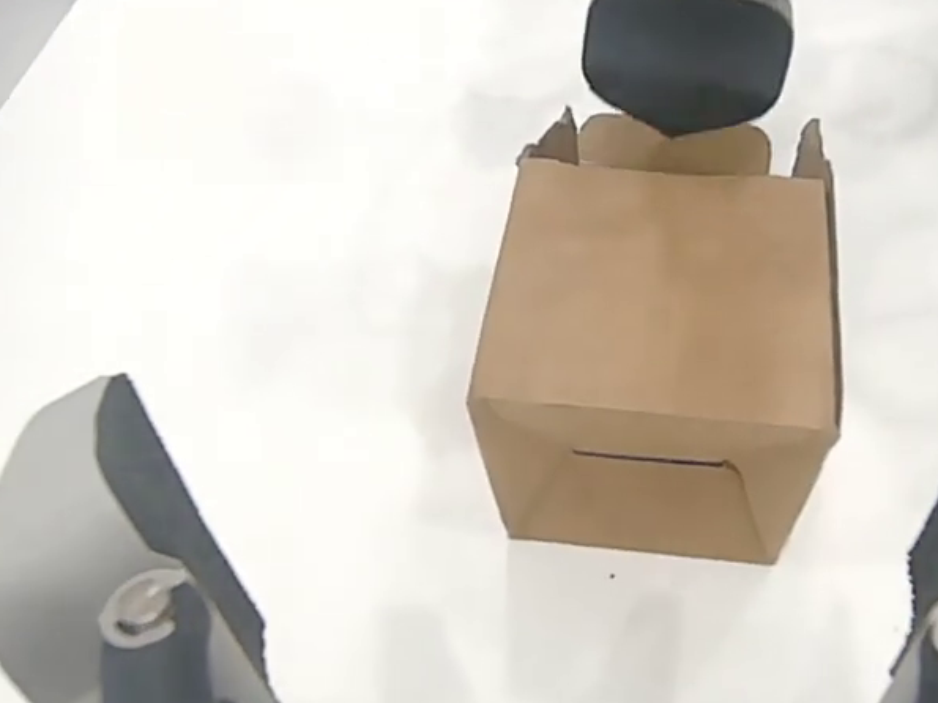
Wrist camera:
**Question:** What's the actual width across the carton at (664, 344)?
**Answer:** My estimate is 8.0 cm.

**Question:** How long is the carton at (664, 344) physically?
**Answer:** It's about 12.3 cm long.

